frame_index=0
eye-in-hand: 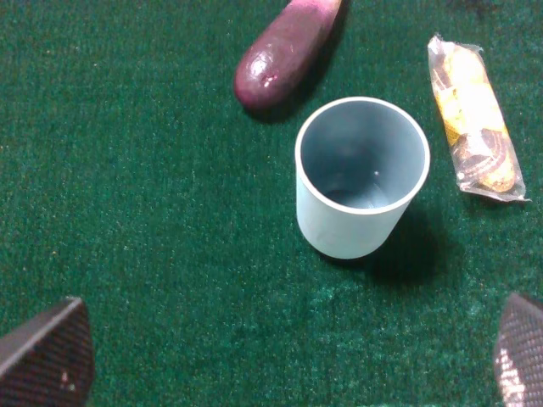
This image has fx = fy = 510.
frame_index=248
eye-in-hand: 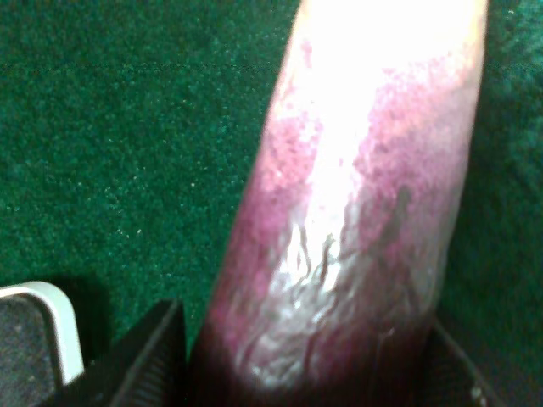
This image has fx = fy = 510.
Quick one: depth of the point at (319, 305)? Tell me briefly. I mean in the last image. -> Close to 83mm.
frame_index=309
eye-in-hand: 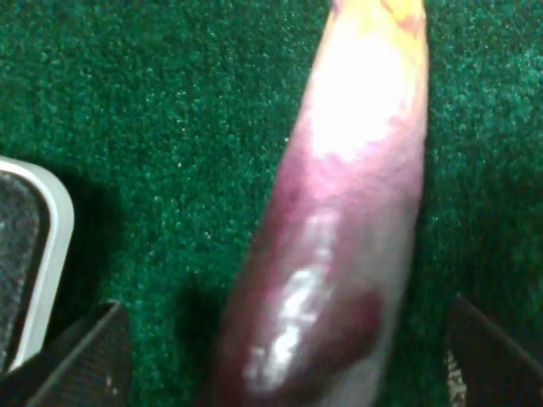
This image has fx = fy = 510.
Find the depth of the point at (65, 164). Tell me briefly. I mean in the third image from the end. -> Close to 400mm.
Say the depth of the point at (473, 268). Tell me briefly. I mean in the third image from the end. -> Looks like 362mm.
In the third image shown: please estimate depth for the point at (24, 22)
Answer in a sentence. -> It's about 141mm away.
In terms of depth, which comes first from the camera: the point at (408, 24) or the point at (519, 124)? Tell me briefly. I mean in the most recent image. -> the point at (408, 24)
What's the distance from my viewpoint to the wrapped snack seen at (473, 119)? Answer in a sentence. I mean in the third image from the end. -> I'd say 369mm.
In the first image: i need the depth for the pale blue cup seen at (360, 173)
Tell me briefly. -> Roughly 365mm.
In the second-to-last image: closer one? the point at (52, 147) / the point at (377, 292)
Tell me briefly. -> Closer: the point at (377, 292)
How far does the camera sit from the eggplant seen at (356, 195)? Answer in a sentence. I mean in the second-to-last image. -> I'd say 84mm.
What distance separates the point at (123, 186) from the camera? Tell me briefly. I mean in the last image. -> Somewhere near 146mm.
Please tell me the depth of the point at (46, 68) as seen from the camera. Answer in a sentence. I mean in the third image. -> I'd estimate 142mm.
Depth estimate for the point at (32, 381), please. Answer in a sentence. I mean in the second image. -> It's about 172mm away.
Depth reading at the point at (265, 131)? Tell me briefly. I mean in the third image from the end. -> About 407mm.
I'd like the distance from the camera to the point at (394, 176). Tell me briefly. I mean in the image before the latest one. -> Roughly 84mm.
